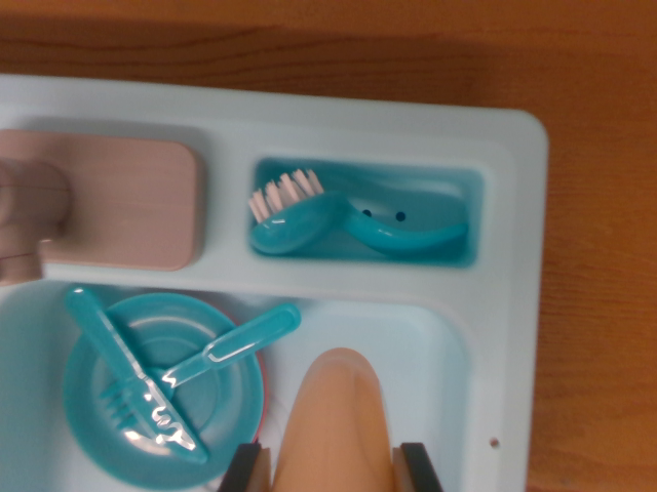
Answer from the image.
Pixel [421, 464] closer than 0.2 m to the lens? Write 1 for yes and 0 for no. 1
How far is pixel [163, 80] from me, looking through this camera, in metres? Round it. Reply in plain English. Pixel [163, 80] lies at roughly 0.35 m from the camera.
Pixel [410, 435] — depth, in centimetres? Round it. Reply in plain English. From the lens, pixel [410, 435] is about 32 cm away.
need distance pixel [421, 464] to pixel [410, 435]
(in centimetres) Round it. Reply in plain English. Measured in 3D, the distance from pixel [421, 464] to pixel [410, 435] is 19 cm.
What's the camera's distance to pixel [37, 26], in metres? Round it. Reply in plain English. Along the camera's viewing axis, pixel [37, 26] is 0.35 m out.
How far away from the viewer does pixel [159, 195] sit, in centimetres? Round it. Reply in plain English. Looking through the camera, pixel [159, 195] is about 24 cm away.
